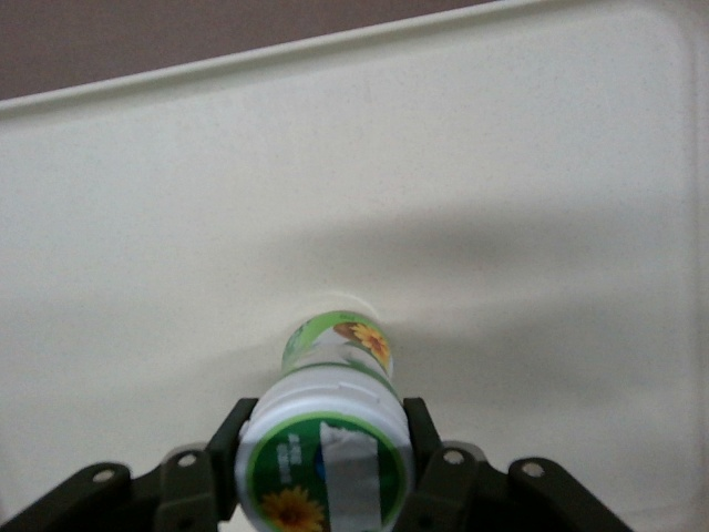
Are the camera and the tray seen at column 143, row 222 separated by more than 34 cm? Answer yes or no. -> no
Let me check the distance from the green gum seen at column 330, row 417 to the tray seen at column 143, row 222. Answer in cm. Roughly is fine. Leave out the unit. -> 13
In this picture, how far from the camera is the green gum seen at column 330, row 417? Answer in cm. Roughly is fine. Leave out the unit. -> 12
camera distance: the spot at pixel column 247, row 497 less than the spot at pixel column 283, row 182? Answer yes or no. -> yes
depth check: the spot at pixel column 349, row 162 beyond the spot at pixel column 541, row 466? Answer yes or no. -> yes
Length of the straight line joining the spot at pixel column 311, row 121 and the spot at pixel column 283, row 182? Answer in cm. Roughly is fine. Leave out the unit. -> 3
